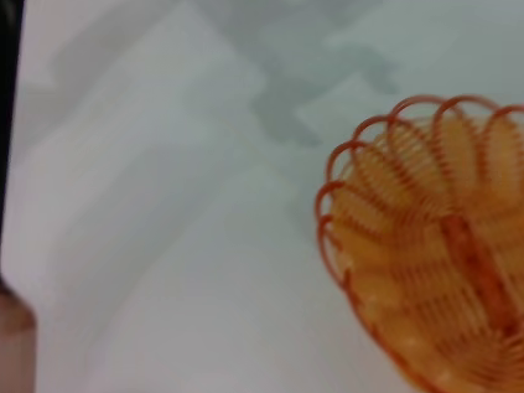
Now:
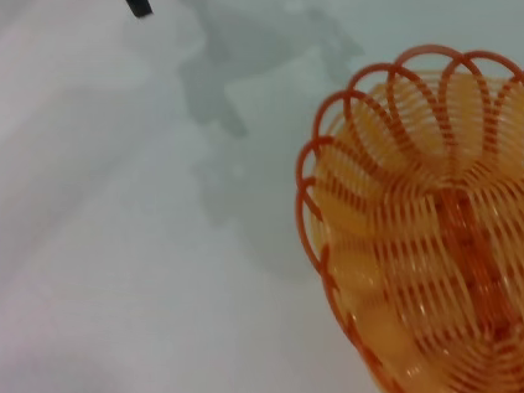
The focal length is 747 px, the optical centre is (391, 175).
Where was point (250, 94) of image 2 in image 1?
[270, 163]
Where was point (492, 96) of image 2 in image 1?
[478, 133]
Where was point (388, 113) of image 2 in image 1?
[390, 158]
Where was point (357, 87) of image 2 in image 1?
[360, 137]
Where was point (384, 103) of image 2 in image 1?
[385, 150]
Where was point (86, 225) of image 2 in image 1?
[137, 289]
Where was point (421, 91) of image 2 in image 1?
[417, 136]
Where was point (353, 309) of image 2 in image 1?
[378, 321]
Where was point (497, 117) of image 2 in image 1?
[485, 150]
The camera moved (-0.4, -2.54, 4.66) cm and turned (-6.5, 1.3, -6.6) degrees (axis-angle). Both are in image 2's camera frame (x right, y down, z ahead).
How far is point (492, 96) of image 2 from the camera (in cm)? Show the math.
Match in image 1: (478, 133)
Lens distortion: small
Without the rotation = (478, 133) rotated by (6.5, -1.3, 6.6) degrees = (471, 57)
Shift in y = 57 − 96 = -39 px
Pixels from centre = 57 − 175 = -118 px
Depth = (focal length × move down − pixels from centre × move ahead) / shift = (747 × (-2.54) − (-118) × 4.66) / (-39) = (-1897.38 − (-549.88)) / (-39) = -1347.5 / (-39) = 34.6 cm
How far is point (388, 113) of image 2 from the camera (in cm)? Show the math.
Match in image 1: (390, 158)
Lens distortion: small
Without the rotation = (390, 158) rotated by (6.5, -1.3, 6.6) degrees = (380, 72)
Shift in y = 72 − 113 = -41 px
Pixels from centre = 72 − 175 = -103 px
Depth = (focal length × move down − pixels from centre × move ahead) / shift = (747 × (-2.54) − (-103) × 4.66) / (-41) = (-1897.38 − (-479.98)) / (-41) = -1417.4 / (-41) = 34.6 cm
